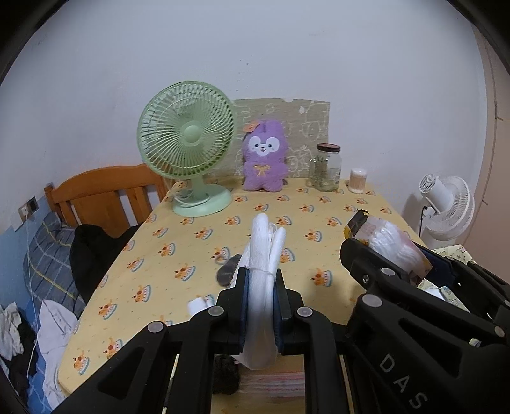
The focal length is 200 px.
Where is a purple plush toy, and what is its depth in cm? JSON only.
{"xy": [264, 144], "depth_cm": 54.0}
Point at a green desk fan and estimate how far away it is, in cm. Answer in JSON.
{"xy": [185, 132], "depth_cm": 33.1}
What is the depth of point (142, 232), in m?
0.428
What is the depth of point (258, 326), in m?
0.086
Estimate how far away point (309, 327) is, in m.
0.066
